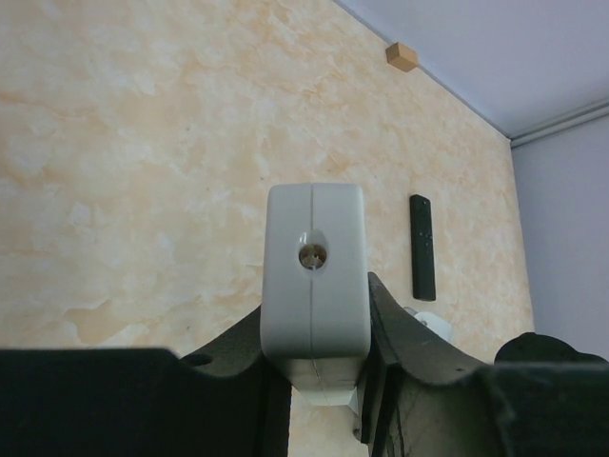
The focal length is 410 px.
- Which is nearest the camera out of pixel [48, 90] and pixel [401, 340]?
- Pixel [401, 340]
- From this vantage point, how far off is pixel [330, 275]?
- 81 mm
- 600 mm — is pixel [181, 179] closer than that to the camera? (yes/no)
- Yes
